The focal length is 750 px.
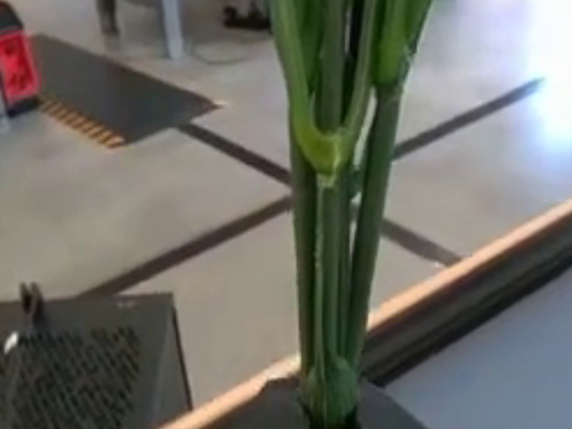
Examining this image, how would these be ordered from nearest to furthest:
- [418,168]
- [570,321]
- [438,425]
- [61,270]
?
[438,425]
[570,321]
[61,270]
[418,168]

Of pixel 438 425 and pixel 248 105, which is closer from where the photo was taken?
pixel 438 425

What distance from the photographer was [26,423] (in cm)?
73.3

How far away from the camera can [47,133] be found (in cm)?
304.9

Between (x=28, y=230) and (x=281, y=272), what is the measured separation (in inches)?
34.55

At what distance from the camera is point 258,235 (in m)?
2.257

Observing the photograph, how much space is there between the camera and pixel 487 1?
397.2 centimetres

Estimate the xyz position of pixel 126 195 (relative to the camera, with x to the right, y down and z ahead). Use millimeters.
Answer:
(-542, -58, 2535)

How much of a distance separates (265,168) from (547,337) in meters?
2.276

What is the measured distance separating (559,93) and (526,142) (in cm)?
43.5

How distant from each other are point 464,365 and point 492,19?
3.605 meters

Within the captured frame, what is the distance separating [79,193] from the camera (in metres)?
2.579

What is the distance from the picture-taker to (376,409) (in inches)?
3.69

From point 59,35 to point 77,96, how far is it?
89.4 centimetres

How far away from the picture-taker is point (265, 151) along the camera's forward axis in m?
2.741

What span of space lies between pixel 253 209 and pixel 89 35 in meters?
2.026

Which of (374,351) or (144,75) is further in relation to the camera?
(144,75)

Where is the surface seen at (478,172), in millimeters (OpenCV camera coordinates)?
(611, -127, 2451)

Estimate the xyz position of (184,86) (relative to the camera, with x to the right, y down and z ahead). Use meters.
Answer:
(-0.448, -0.546, 3.321)

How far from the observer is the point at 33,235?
7.777ft

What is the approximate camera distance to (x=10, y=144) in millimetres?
2965

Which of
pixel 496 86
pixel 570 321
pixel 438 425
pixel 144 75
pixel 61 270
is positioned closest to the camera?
pixel 438 425

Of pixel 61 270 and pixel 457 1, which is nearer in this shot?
pixel 61 270
